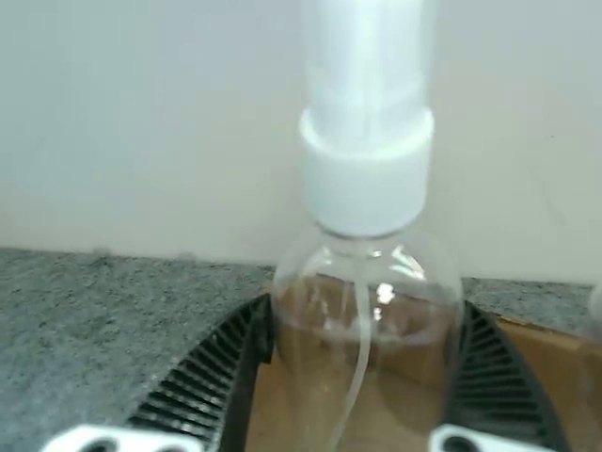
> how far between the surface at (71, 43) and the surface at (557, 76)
22.4 centimeters
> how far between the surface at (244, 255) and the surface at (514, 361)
18.0 centimeters
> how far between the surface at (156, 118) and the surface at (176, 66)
3.0 centimeters
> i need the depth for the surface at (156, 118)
22.1 centimeters
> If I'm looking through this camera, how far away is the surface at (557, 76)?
17.7 centimeters
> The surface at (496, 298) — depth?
21.4 centimeters
